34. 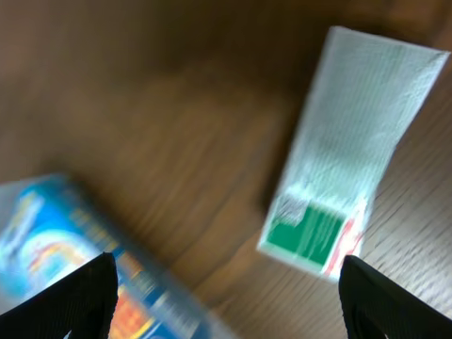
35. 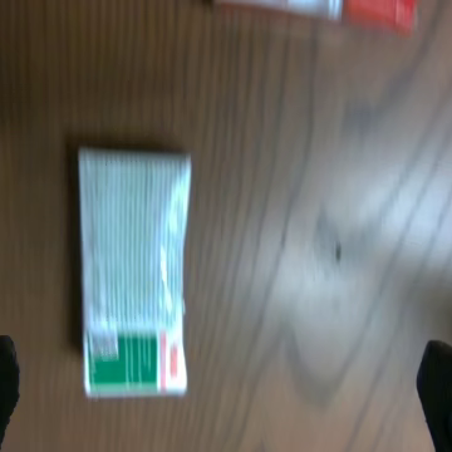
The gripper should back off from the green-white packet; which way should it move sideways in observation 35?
Right.
